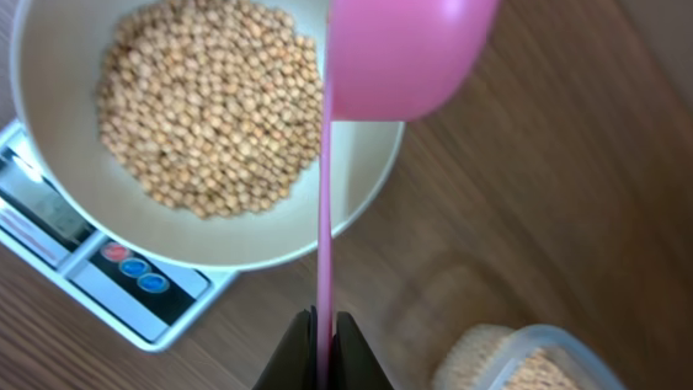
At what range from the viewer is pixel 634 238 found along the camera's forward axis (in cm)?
40.3

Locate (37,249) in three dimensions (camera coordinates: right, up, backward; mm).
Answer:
(-180, -32, -221)

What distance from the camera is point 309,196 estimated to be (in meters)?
0.232

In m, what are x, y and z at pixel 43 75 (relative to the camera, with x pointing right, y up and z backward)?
(-0.126, 0.050, -0.157)

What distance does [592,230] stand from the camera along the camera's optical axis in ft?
1.261

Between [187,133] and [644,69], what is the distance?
0.430 meters

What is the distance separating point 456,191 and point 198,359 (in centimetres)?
23.2

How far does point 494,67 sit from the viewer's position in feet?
1.114

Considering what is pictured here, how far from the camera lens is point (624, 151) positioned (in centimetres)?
39.4

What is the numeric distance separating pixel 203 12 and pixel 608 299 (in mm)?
426

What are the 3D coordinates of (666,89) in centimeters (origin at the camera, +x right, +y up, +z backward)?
(31.8, 10.6, -40.9)

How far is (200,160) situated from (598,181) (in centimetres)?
36.0

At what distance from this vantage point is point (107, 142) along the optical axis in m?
0.196

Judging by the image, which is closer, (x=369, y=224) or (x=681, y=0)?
(x=369, y=224)

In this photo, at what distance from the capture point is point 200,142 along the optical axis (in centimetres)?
20.2

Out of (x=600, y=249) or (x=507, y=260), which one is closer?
(x=507, y=260)

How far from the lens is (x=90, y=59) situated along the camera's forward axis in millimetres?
188

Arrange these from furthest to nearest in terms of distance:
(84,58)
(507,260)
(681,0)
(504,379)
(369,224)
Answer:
(681,0), (507,260), (369,224), (504,379), (84,58)

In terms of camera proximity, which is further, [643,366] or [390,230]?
[643,366]

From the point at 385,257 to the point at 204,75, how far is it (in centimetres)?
18.8

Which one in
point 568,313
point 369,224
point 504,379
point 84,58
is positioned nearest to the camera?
point 84,58

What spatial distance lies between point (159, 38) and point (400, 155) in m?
0.187

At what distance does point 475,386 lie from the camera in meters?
0.268
